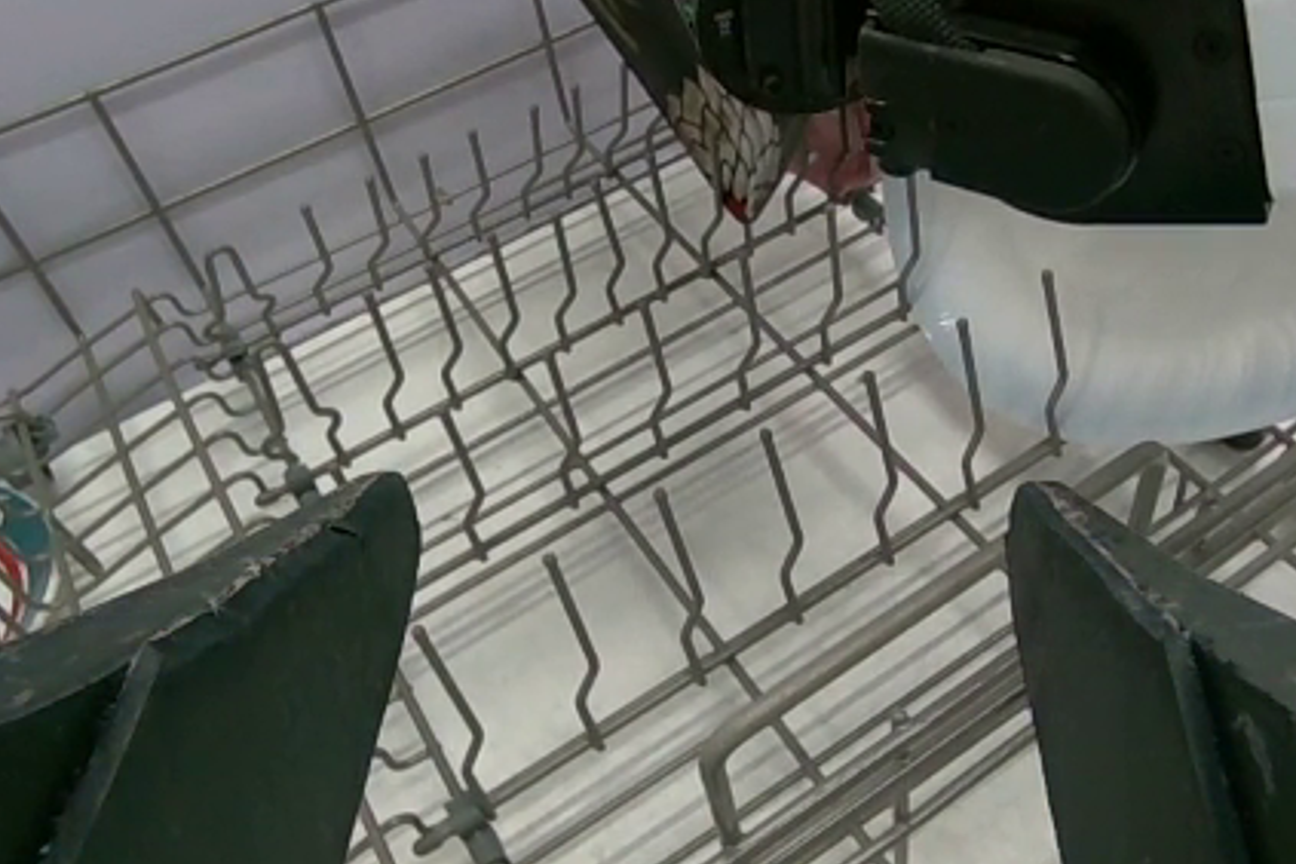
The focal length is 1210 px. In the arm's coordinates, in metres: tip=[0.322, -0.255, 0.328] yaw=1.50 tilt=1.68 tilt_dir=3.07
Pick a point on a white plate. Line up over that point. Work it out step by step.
White plate: at (1205, 335)
Going straight down, the gripper lands: below the image
Gap right in the image ≈ 0.148 m
Gap up in the image ≈ 0.221 m
Image right, in the arm's axes = (cos(yaw), sin(yaw)) = (cos(1.50), sin(1.50)) = (0.071, 0.997)
Image up, in the arm's axes = (-sin(yaw), cos(yaw)) = (-0.997, 0.071)
Move = gap right * image right + gap up * image up = 0.148 * (0.071, 0.997) + 0.221 * (-0.997, 0.071) = (-0.210, 0.163) m
New position = tip + move = (0.322, -0.255) + (-0.210, 0.163) = (0.112, -0.092) m
Distance to move = sqrt((-0.210)^2 + 0.163^2) = 0.266 m
Already lined up (within 0.02 m)? 0.266 >= 0.02, so no
